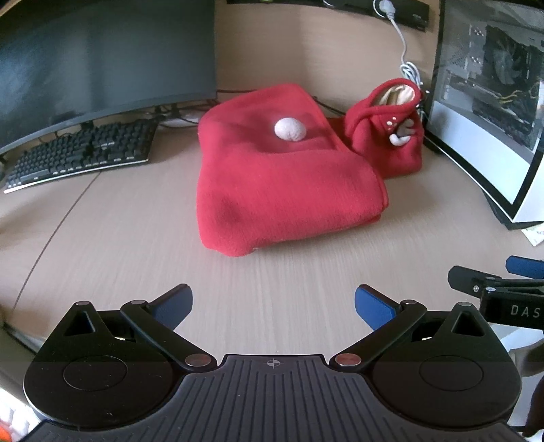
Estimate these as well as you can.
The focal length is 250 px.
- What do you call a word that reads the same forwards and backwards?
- A palindrome
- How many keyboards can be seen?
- There is one keyboard.
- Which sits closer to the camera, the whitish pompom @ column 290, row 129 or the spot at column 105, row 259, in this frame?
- The spot at column 105, row 259 is in front.
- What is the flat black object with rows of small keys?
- It is a computer keyboard.
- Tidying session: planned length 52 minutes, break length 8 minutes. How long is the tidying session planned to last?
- It is planned to last 52 minutes.
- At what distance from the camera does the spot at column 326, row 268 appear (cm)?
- The depth is 26.1 cm.
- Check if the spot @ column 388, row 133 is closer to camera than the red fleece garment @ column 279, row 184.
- No
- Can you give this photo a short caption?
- Red fabric items on a desk
